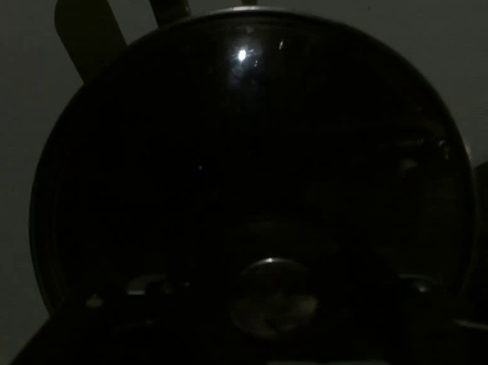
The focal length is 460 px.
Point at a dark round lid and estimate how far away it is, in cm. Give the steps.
Location: (259, 118)
Edges: (39, 165), (460, 140)
Size in pixels = sqrt((460 - 39)^2 + (165 - 140)^2) = 422 px
Real size: about 17.9 cm
Depth = focal length * real size / size in pixels = 460 * 17.9 / 422 = 19.5 cm
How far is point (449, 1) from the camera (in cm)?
28.4
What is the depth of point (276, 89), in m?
0.189
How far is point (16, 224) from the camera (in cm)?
34.0
